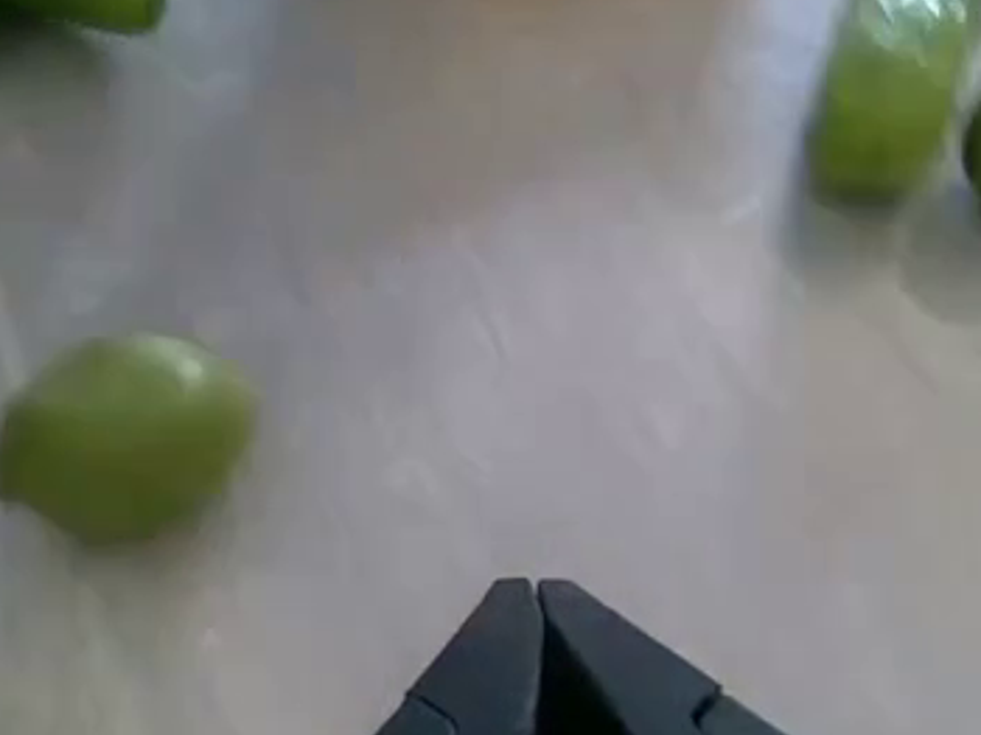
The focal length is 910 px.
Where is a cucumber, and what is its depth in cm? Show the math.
Location: (909, 23)
Edges: (831, 54), (956, 88)
Span in the image = sqrt((956 - 831)^2 + (88 - 54)^2) = 130 px
True span ≈ 3.7 cm
Distance = focal length * true span / span in the image = 910 * 3.7 / 130 = 25.9 cm
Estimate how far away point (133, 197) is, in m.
0.295
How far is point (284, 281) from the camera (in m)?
0.273
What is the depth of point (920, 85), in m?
0.260
